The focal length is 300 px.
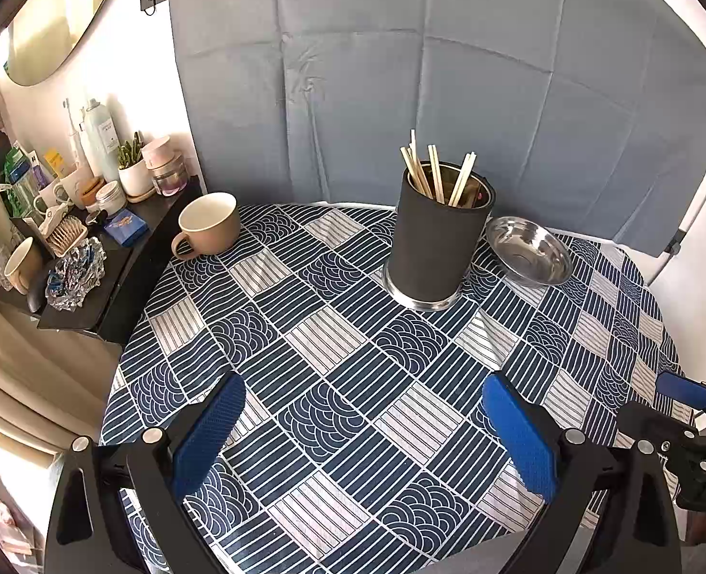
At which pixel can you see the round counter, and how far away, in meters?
(344,362), 0.336 meters

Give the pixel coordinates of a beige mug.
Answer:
(210,225)

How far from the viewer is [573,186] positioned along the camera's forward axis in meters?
0.422

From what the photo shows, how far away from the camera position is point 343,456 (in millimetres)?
267

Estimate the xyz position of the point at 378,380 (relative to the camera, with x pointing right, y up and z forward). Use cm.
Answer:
(2.9, -10.5, 32.3)

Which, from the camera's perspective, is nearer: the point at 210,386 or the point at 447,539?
the point at 447,539

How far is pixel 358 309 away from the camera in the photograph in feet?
1.261

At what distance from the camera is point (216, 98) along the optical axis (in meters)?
0.365

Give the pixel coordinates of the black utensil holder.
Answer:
(438, 247)

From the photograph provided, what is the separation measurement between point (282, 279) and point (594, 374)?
1.598 feet

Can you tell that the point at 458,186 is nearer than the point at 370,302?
Yes

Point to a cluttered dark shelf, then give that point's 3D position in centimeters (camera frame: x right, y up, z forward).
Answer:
(124, 266), at (-33.3, 3.1, 33.5)

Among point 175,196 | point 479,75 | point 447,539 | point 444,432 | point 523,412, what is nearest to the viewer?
point 523,412

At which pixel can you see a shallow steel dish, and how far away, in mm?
(532, 259), 447 mm

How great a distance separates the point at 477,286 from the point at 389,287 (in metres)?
0.136

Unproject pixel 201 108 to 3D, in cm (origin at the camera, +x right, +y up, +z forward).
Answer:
(-25.2, 29.4, 37.7)

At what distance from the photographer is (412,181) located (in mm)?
319

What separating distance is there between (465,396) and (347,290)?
0.206 meters

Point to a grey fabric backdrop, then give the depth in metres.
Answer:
[460,84], 0.329 metres

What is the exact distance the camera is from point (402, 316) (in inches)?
14.93

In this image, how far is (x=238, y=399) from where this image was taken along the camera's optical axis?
10.2cm

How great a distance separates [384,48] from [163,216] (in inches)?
16.38

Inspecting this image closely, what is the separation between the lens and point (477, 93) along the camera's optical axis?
1.099 feet
